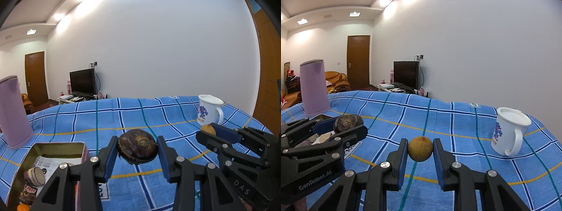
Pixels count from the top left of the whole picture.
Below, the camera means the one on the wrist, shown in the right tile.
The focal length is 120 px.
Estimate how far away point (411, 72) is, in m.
1.851
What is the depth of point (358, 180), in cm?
6.3
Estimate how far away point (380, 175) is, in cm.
6.7
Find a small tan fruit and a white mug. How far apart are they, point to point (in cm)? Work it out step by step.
Small tan fruit: at (420, 148), depth ≈ 10.7 cm
White mug: at (510, 130), depth ≈ 20.0 cm
Difference in the image plane ≈ 19.3 cm
Depth difference = 20.0 − 10.7 = 9.3 cm
Distance = √(difference in the image plane² + depth difference²) = √(19.3² + 9.3²) = 21.4 cm
